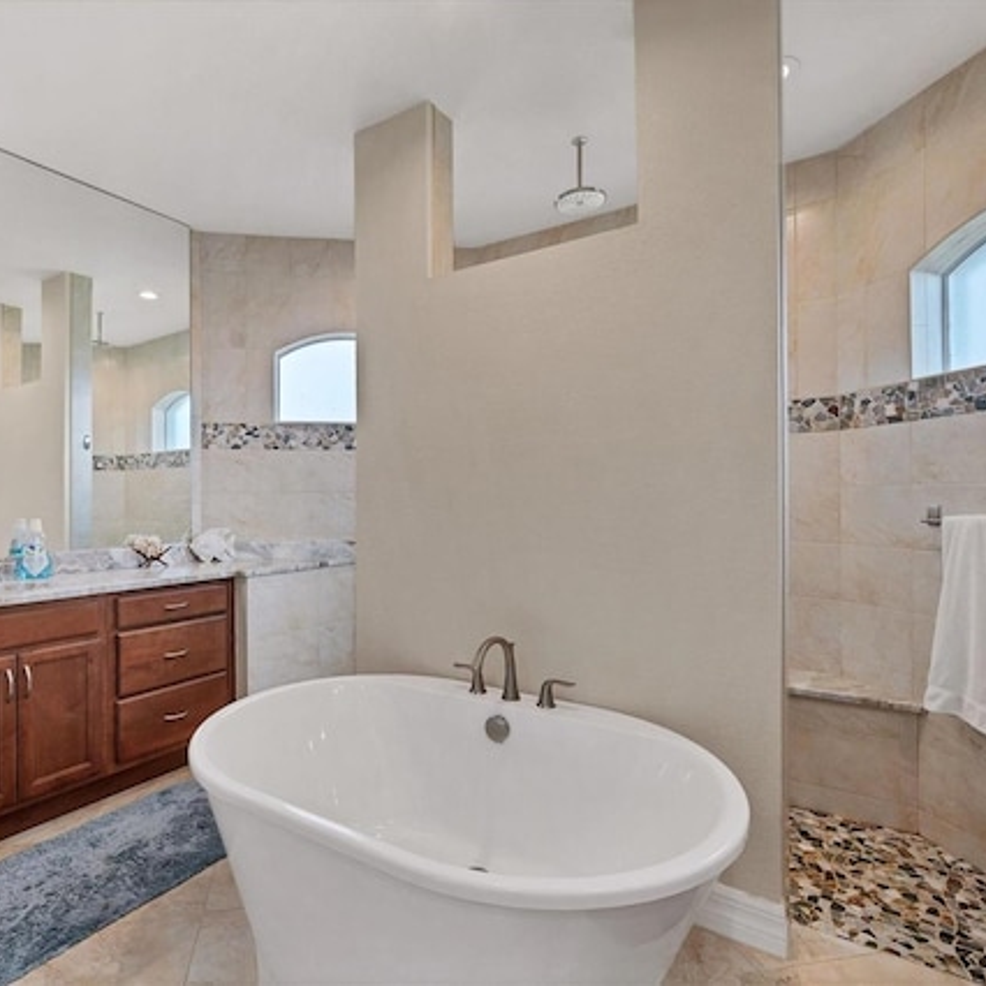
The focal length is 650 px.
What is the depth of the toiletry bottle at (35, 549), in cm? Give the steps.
Edges: (27, 518), (37, 580)
True span ~ 26.2 cm
Span in the image = sqrt((37 - 27)**2 + (580 - 518)**2) = 63 px
Distance from the camera = focal length * true span / span in the image = 650 * 26.2 / 63 = 270.3 cm
